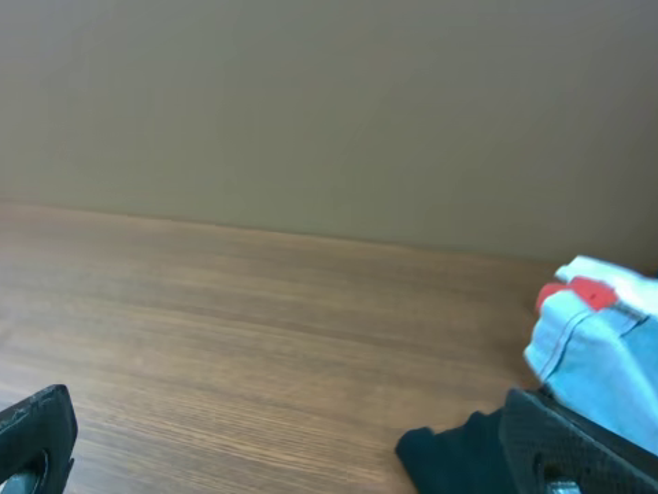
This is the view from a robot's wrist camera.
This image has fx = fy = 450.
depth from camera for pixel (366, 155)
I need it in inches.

23.2

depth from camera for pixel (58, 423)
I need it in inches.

3.3

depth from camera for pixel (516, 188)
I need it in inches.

22.8

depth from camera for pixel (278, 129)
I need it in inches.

23.4

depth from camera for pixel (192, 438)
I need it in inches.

12.3

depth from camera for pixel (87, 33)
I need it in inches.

22.7

